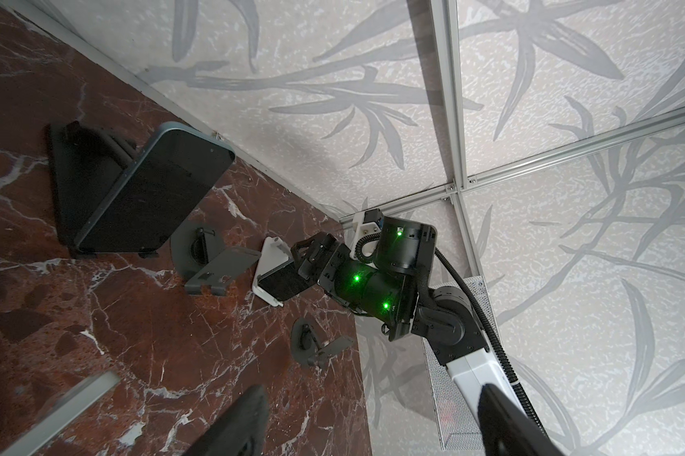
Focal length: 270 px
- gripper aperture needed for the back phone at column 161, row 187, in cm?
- Roughly 7.4 centimetres.
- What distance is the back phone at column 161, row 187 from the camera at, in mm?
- Roughly 244 millimetres.
